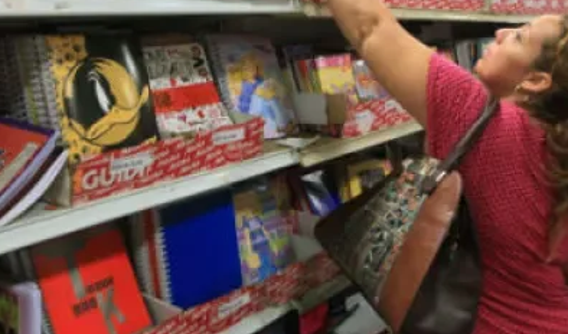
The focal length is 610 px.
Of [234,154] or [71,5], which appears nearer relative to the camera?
[71,5]

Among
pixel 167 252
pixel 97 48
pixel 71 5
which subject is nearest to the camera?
pixel 71 5

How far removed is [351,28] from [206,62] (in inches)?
17.1

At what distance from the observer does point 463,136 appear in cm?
150

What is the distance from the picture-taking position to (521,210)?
1.51 m

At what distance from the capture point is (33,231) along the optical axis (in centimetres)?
113

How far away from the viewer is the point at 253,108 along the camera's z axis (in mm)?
1912

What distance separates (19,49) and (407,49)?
95 cm

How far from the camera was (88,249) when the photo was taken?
1513 mm

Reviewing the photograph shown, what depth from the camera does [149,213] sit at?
1.63 metres

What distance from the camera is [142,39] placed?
1630 millimetres

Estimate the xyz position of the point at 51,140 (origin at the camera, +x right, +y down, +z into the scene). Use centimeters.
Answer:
(-47, -5, 116)

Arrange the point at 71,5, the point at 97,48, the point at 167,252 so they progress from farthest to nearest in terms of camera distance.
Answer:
1. the point at 167,252
2. the point at 97,48
3. the point at 71,5

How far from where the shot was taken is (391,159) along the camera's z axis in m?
2.80

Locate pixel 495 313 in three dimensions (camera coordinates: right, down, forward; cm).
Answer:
(50, 35, 162)

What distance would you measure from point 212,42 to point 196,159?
20.5 inches

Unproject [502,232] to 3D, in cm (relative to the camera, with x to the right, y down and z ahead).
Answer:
(50, 15, 154)

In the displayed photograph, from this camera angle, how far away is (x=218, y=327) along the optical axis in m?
1.66

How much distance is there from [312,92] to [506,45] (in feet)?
1.98

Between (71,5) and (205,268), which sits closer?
(71,5)

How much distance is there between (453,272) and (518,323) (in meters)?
0.20

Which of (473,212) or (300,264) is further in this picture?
(300,264)

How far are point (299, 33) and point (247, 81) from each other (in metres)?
0.84
